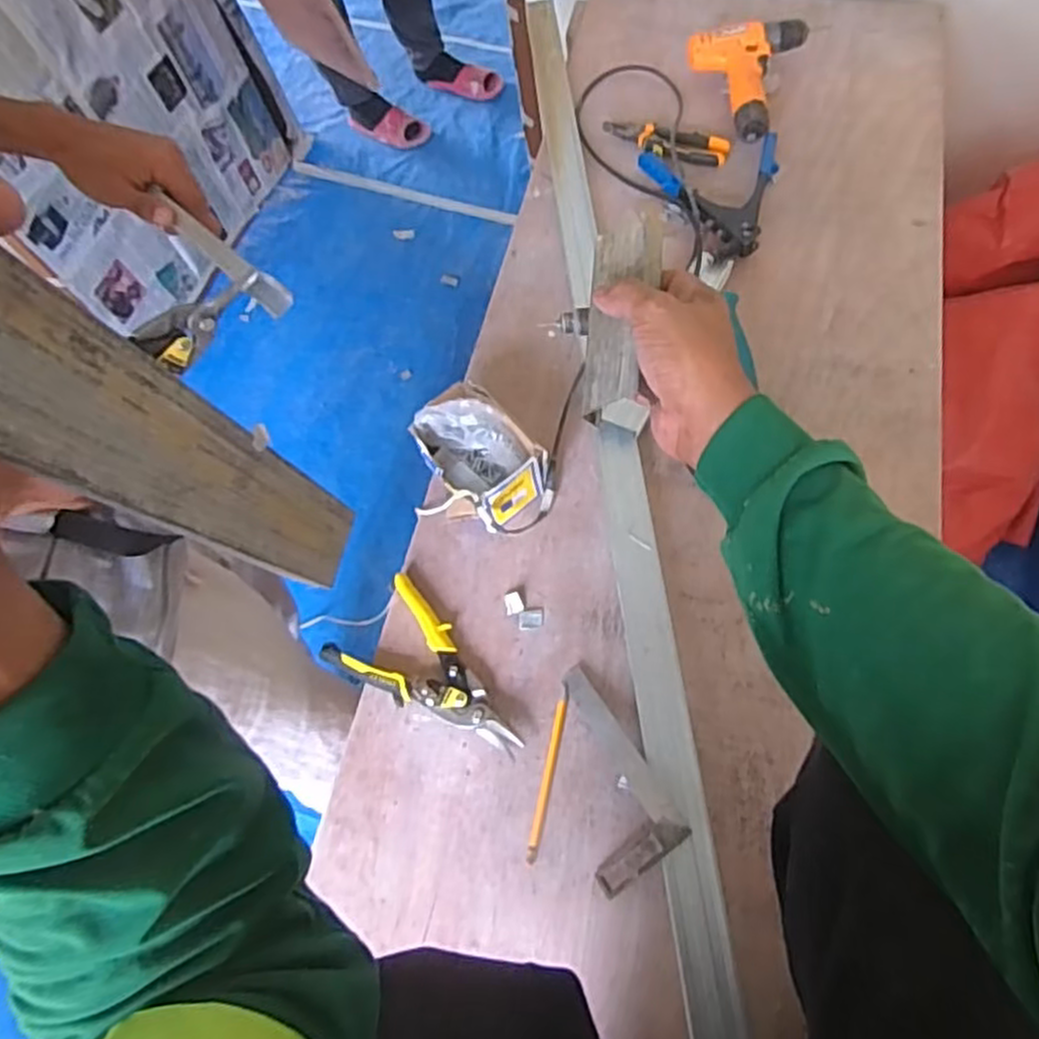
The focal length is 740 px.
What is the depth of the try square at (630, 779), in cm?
75.5
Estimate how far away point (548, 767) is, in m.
0.768
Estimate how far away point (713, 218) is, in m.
1.065
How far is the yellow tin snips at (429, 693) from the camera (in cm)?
80.3
